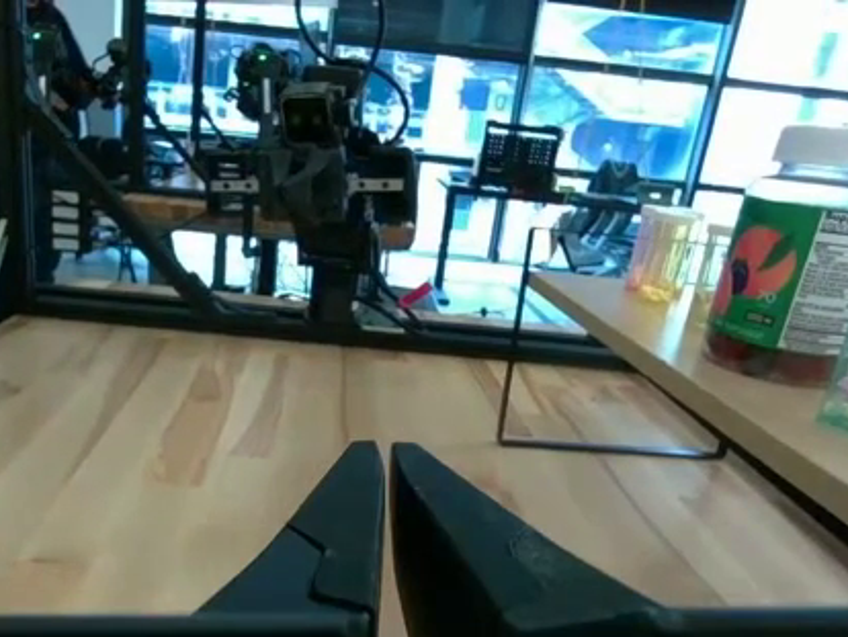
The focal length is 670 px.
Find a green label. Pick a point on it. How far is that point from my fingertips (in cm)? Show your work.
Where the fingertips would meet: pixel (398, 475), depth ≈ 10.9 cm
Green label: pixel (803, 248), depth ≈ 28.9 cm
Forward = object depth − fingertip depth = 28.9 − 10.9 = 18.0 cm
Right of the fingertips ≈ 19.6 cm
Down from the fingertips ≈ -6.8 cm
Straight-line distance = √(forward² + right² + down²) = √(18.0² + 19.6² + (-6.8)²) = 27.5 cm
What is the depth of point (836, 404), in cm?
26.2
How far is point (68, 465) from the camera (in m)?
0.456
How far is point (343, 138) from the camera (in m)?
0.595
